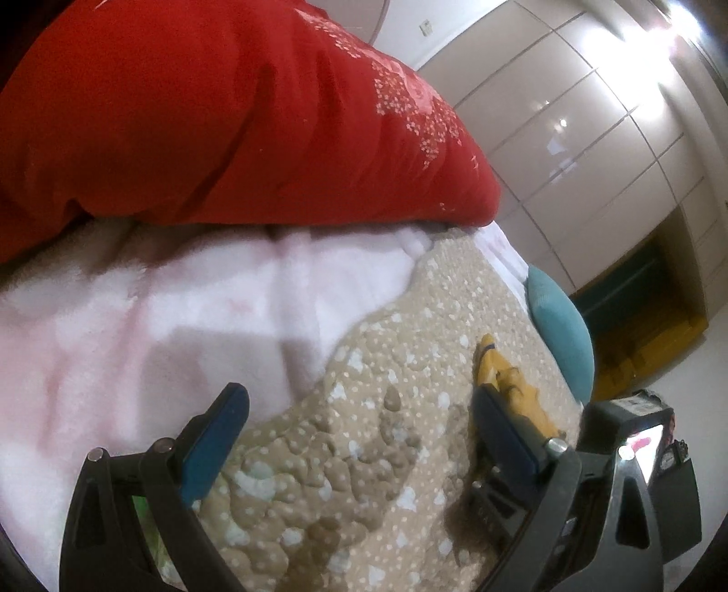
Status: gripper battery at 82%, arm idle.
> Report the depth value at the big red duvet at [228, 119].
Close to 3.3 in.
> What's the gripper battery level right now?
The gripper battery is at 82%.
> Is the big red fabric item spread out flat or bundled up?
It's bundled up into a thick, puffy shape.
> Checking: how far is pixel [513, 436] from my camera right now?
About 2.9 in.
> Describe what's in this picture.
A gripper's view over a bed-like surface with a puffy red bundle on a pale pink-white blanket, a beige spotted cover, a mustard-yellow item, a teal rounded object and a tiled wall behind.
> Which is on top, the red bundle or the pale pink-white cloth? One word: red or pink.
Red
